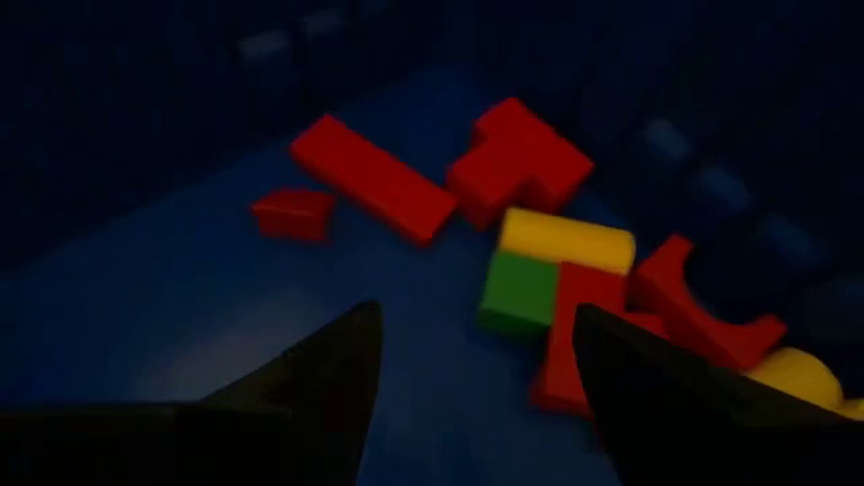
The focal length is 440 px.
closer to the fingers: the flat-faced red plastic block located at 397,195 or the green block located at 517,305
the green block
How big is the gap between the gripper tips and the long red block located at 589,285?
roughly 0.097 meters
